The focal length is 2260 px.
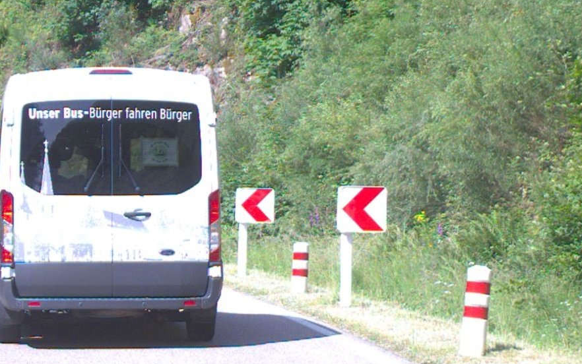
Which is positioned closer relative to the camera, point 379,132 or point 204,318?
point 204,318

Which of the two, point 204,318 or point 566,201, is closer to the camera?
point 204,318

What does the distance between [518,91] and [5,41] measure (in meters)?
48.1

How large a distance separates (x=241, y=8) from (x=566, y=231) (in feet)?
128

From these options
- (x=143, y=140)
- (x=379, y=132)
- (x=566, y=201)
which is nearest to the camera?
(x=143, y=140)

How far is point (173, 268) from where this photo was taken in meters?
19.1

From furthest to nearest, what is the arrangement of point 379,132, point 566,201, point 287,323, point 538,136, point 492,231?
point 379,132, point 538,136, point 492,231, point 566,201, point 287,323

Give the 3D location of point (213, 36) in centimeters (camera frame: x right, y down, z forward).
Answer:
(-231, -431, 6741)

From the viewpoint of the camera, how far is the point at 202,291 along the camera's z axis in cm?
1917

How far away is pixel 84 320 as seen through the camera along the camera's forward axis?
20.0m

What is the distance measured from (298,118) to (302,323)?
25132 mm

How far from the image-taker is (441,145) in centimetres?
3534

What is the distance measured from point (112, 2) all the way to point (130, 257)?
5328cm

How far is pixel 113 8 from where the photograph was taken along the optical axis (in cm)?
7109

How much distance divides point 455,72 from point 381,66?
770cm

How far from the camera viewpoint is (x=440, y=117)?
35.5 metres

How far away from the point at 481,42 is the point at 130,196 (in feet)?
62.3

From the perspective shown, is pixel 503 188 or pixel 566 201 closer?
pixel 566 201

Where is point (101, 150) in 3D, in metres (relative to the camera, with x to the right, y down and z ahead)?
(-1.61, -0.27, 19.15)

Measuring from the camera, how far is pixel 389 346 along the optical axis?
794 inches

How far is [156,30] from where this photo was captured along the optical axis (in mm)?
71032

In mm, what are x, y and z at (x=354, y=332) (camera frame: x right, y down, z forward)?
(601, 1434, 21679)

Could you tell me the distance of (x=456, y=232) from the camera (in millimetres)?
34101
